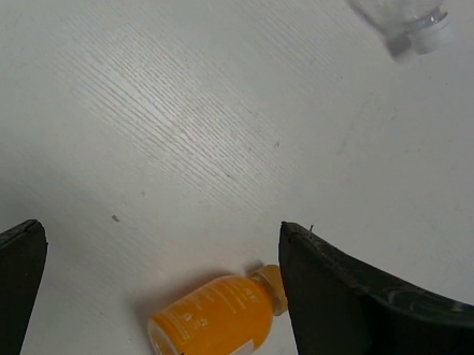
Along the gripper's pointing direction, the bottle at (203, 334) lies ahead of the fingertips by 0.9 in.
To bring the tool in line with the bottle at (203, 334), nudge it right.
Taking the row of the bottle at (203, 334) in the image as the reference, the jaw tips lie above it.
